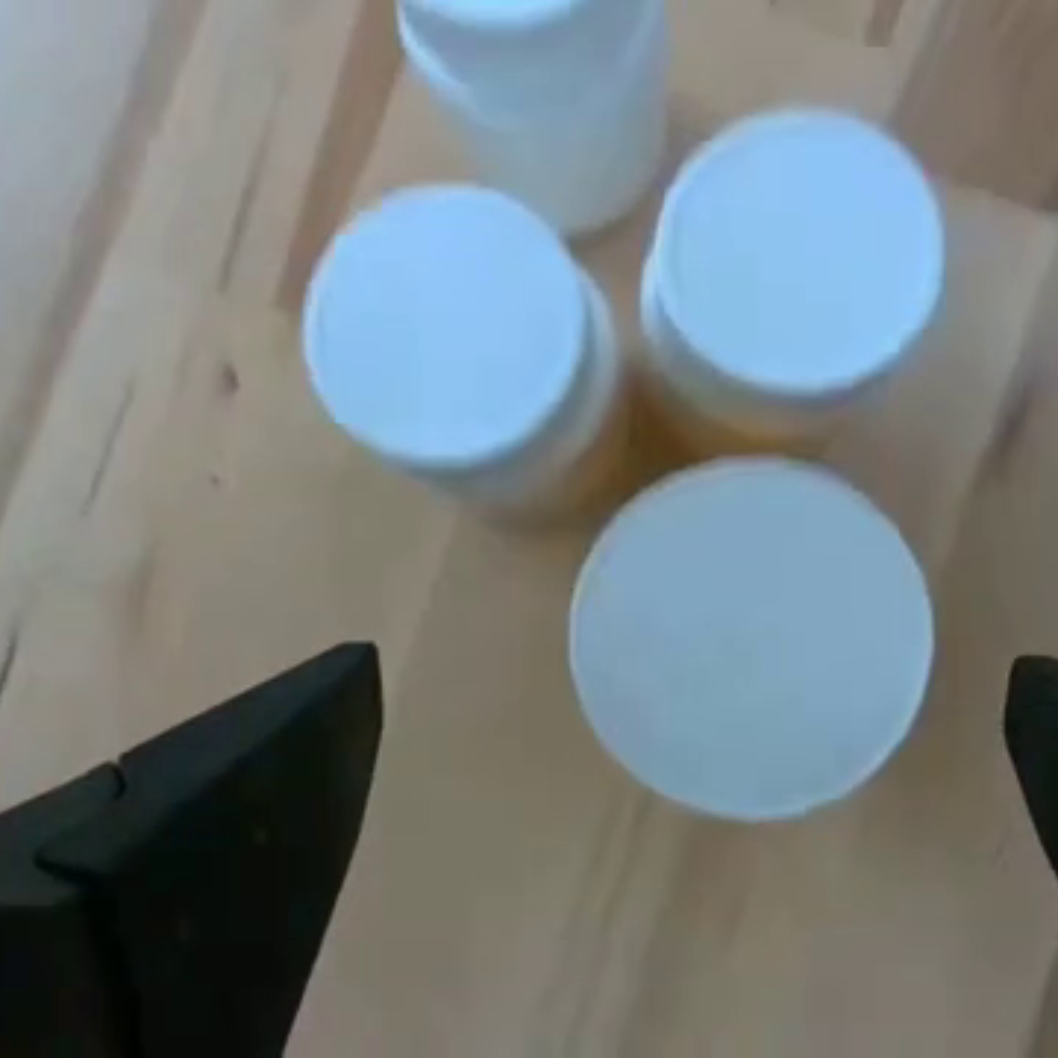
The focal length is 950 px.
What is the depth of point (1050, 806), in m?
0.099
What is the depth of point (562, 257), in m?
0.117
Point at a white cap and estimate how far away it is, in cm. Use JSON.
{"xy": [750, 603], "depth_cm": 11.7}
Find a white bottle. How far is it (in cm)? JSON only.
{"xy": [797, 251], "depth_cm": 11.6}
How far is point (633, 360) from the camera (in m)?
0.188
